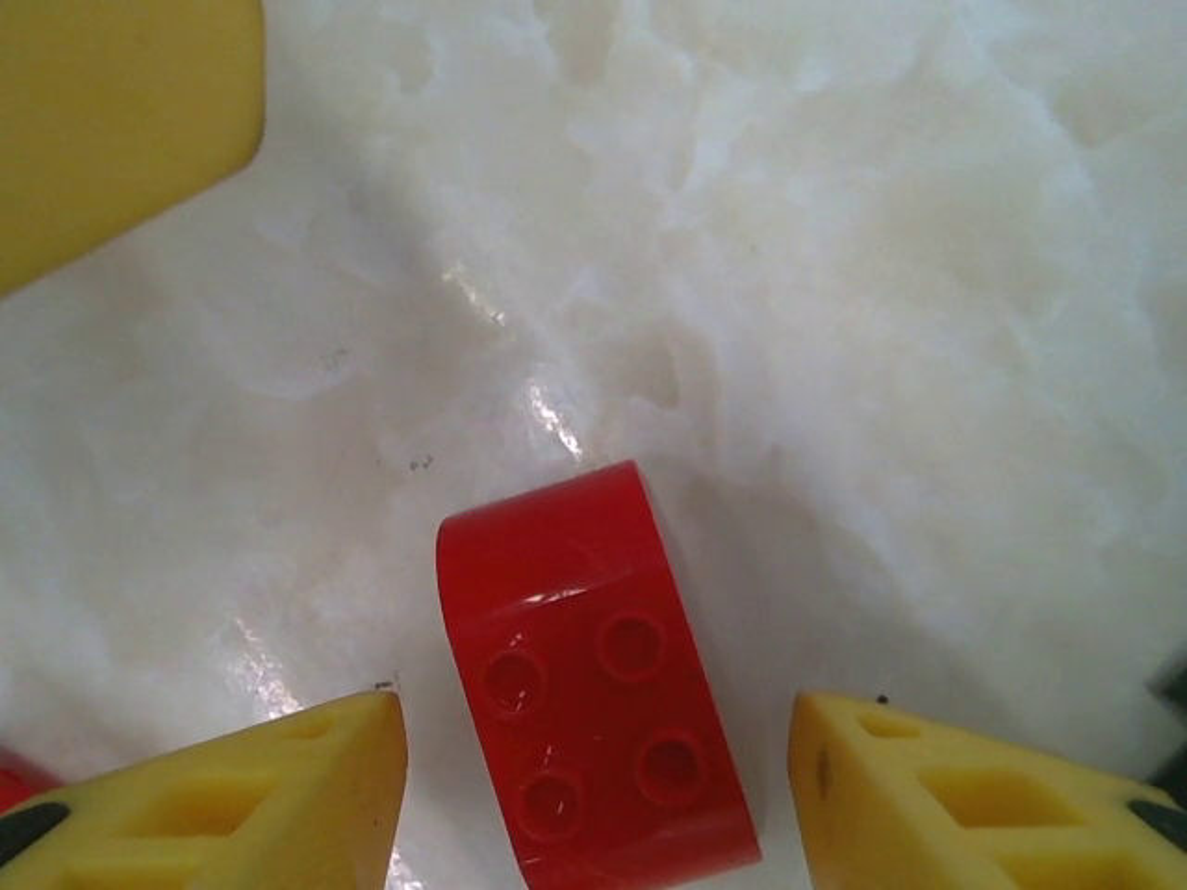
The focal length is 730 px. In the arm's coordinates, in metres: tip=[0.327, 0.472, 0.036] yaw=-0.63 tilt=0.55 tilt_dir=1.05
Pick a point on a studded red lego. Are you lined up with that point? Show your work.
Studded red lego: at (570, 638)
Where the gripper would land: (599, 725)
Gap right in the picture ~ -0.003 m
Gap up in the picture ~ 0.011 m
Picture right, in the arm's axes = (cos(yaw), sin(yaw)) = (cos(-0.63), sin(-0.63)) = (0.808, -0.589)
Picture up, in the arm's axes = (-sin(yaw), cos(yaw)) = (0.589, 0.808)
Move = gap right * picture right + gap up * picture up = -0.003 * (0.808, -0.589) + 0.011 * (0.589, 0.808) = (0.004, 0.011) m
New position = tip + move = (0.327, 0.472) + (0.004, 0.011) = (0.331, 0.483) m
Distance to move = sqrt(0.004**2 + 0.011**2) = 0.012 m
Lined up (within 0.02 m)? 0.012 < 0.02, so yes
